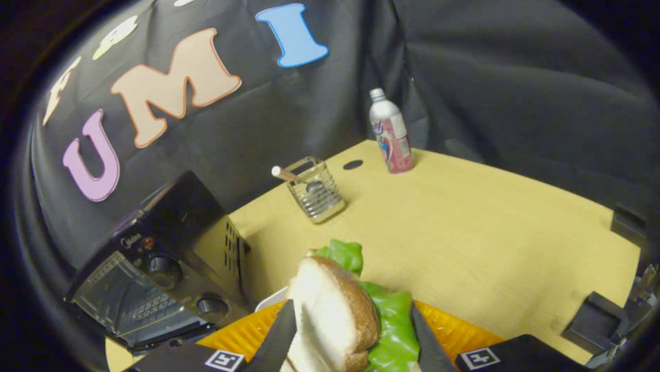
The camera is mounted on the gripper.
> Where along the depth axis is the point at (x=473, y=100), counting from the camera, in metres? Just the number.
0.593
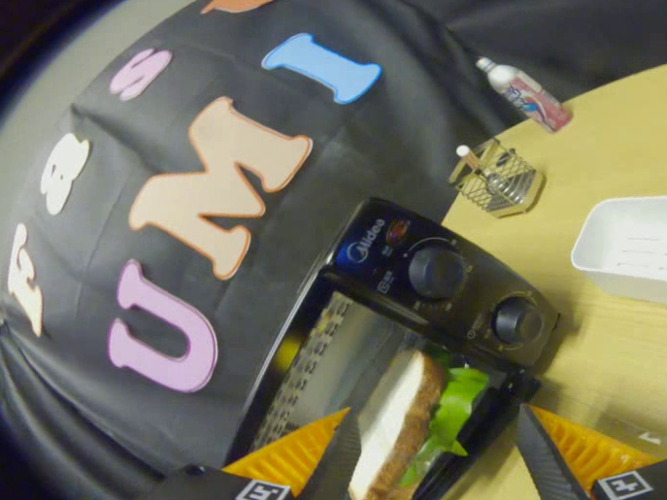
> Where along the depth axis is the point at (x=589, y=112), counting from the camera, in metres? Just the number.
0.375
